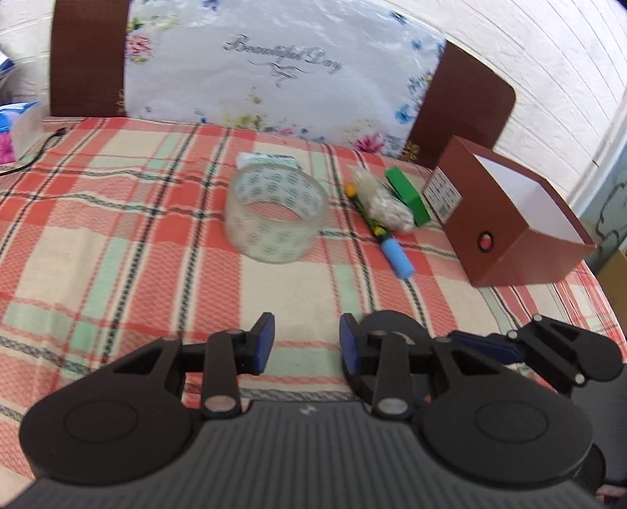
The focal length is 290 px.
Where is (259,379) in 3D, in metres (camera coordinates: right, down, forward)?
(-0.028, 0.080, 0.170)

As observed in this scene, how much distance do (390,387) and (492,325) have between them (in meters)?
0.269

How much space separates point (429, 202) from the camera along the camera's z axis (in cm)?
39.4

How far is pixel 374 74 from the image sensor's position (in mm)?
373

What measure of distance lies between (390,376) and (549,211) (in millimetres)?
554

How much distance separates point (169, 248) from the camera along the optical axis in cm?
21.9

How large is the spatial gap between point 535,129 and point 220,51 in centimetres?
65.8

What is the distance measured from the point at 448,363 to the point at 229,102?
42.8 cm

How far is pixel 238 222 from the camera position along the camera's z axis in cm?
22.5

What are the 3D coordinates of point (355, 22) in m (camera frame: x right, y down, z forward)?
(0.071, -0.322, 0.312)

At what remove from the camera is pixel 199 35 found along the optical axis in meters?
0.299

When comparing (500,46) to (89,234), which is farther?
(500,46)

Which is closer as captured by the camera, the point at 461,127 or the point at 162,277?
the point at 162,277

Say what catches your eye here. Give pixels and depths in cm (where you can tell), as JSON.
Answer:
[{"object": "clear tape roll", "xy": [274, 215]}, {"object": "floral pillow", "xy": [274, 78], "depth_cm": 36.4}, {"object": "open brown box", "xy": [482, 219], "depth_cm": 29.1}, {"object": "black cable", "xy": [42, 149]}, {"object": "blue grip", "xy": [396, 260], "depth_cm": 27.0}, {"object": "white bag", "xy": [386, 204], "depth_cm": 27.7}]

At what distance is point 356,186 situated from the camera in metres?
0.309

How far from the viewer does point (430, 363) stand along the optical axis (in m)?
0.089

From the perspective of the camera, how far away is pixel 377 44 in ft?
1.107

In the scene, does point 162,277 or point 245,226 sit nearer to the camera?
point 162,277
